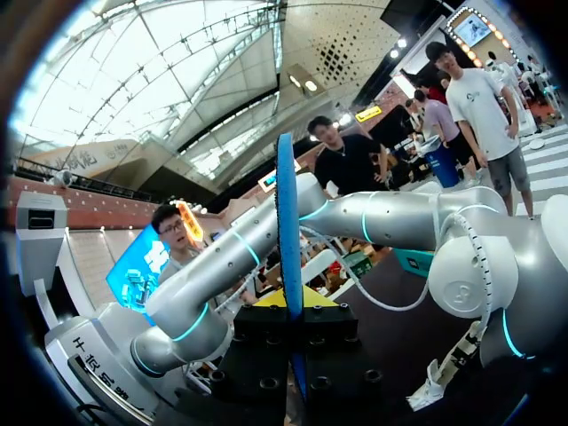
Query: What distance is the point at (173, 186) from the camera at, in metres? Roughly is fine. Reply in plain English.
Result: Approximately 5.0 m.
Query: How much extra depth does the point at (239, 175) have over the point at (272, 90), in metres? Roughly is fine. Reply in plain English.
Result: Something like 2.1 m.
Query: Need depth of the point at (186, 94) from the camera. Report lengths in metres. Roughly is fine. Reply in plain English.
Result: 3.2 m from the camera.
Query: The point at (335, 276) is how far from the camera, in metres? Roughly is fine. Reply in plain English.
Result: 2.3 m, roughly.
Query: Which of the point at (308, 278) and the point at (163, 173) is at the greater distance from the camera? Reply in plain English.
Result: The point at (163, 173).
